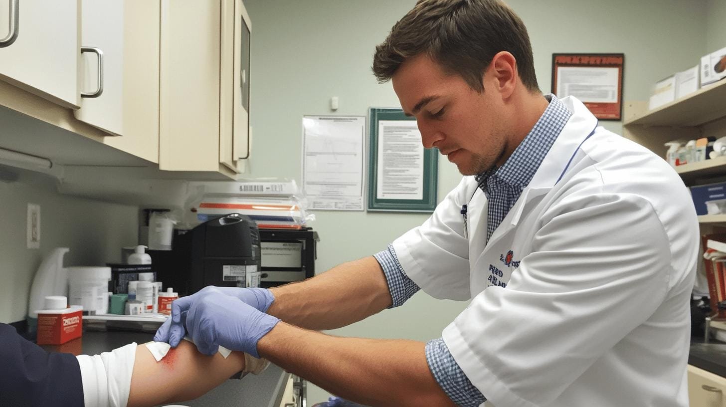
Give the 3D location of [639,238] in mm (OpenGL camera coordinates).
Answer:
(407, -52, -824)

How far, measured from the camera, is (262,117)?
9.59ft

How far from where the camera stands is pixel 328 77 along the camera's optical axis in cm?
293

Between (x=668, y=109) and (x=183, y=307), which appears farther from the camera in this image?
(x=668, y=109)

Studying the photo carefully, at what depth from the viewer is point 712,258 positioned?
228 centimetres

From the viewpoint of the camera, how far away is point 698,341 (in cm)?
225

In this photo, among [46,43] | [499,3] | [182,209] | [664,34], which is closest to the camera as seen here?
[46,43]

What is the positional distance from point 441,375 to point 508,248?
0.32 meters

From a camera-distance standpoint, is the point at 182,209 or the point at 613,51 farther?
the point at 613,51

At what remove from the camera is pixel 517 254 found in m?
1.03

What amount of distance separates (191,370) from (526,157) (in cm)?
75

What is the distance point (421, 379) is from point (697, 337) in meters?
1.95

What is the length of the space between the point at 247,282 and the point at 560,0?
222 cm

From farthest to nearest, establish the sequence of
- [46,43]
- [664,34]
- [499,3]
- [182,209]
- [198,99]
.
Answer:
1. [664,34]
2. [182,209]
3. [198,99]
4. [499,3]
5. [46,43]

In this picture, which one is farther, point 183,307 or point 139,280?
point 139,280

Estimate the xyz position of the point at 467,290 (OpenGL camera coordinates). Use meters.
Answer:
(0.27, -0.22, -1.43)

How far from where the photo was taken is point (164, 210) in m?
2.18

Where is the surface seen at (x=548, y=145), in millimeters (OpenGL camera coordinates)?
(354, 110, -1065)

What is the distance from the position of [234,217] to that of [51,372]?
105 centimetres

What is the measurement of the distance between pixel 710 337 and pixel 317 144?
6.47 ft

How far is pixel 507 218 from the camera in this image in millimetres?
1068

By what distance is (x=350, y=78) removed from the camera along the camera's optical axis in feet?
9.60

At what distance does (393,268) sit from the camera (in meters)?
1.40
